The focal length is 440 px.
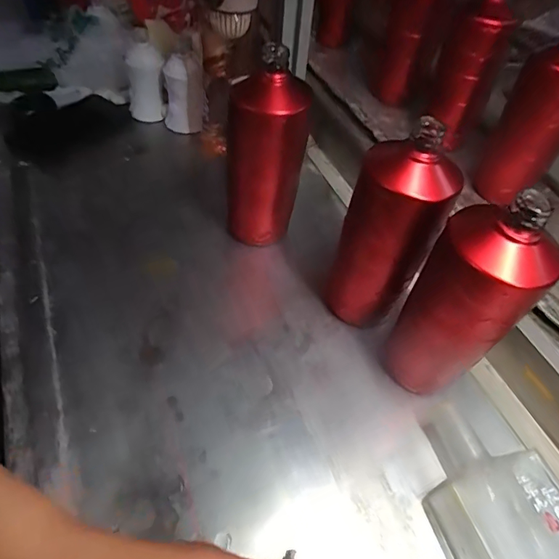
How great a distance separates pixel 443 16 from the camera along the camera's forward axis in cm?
66.9

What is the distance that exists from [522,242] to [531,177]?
0.324 m

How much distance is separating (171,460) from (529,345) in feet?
1.212

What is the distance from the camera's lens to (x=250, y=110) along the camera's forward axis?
1.346 feet

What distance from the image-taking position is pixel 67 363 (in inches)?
16.21

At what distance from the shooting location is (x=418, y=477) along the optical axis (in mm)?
380

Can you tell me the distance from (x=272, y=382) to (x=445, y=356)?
15.7 cm

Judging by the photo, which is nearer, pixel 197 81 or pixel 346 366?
pixel 346 366

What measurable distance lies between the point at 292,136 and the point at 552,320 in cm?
33.5

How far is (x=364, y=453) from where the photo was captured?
38.9 cm

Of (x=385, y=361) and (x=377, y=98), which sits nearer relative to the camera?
(x=385, y=361)

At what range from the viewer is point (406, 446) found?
39.5 centimetres

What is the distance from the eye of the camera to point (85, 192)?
2.099ft

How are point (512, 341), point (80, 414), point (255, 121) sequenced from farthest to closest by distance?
1. point (512, 341)
2. point (255, 121)
3. point (80, 414)

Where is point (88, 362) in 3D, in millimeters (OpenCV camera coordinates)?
(-180, 78, 414)

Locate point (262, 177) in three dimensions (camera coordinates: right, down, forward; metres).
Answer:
(-0.018, -0.110, 0.472)

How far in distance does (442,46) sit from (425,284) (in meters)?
0.516

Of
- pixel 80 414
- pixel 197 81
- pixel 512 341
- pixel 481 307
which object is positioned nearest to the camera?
pixel 481 307

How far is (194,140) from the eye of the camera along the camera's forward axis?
0.666m

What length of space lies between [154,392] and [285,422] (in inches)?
4.72

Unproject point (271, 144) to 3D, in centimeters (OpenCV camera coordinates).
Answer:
(-0.8, -13.5, 43.9)

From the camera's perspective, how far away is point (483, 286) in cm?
32.0
